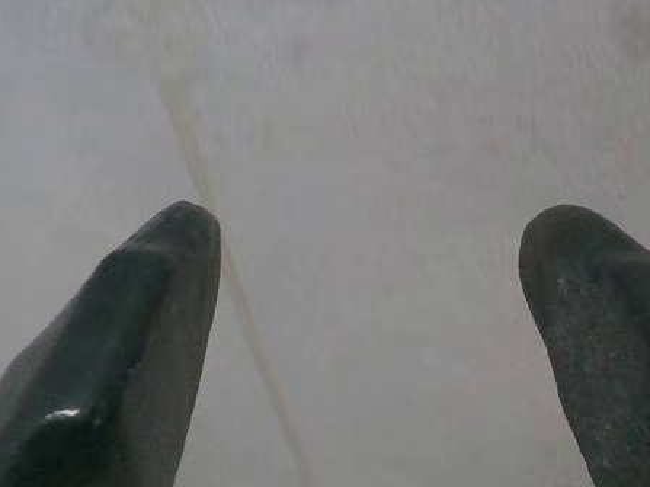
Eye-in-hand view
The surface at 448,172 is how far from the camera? 23.3 cm
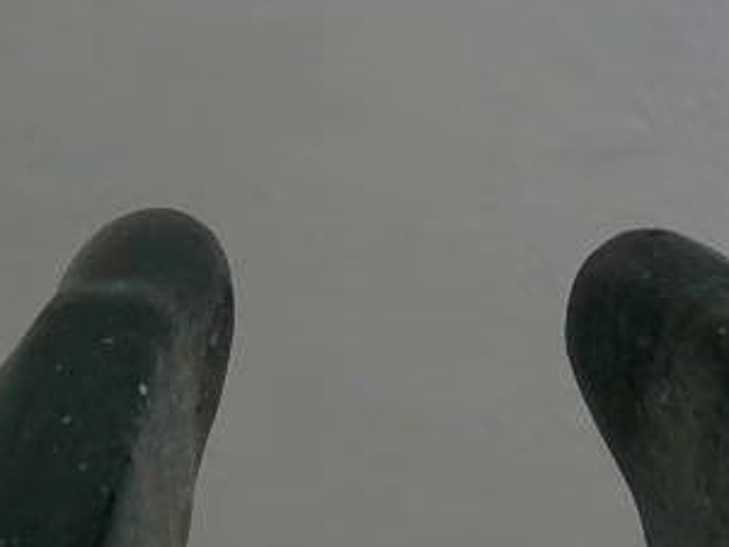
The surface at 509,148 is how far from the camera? 36.0 cm
